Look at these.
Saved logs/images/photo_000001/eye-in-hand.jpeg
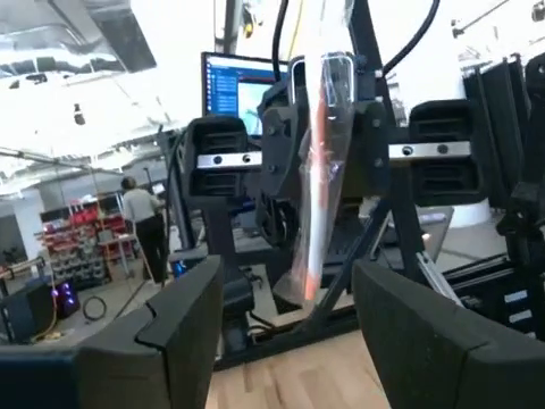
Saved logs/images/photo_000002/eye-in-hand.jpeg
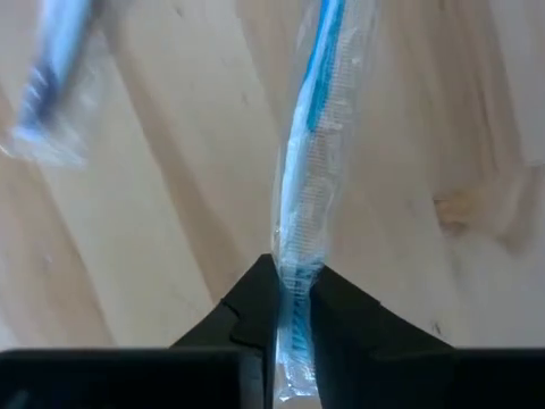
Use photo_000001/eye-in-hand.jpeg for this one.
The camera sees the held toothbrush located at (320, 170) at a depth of 0.2 m.
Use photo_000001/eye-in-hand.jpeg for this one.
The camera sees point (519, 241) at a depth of 0.7 m.
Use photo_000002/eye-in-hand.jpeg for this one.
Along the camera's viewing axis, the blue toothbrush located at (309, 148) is 0.1 m out.
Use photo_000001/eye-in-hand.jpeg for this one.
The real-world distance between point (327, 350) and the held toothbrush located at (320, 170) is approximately 0.5 m.
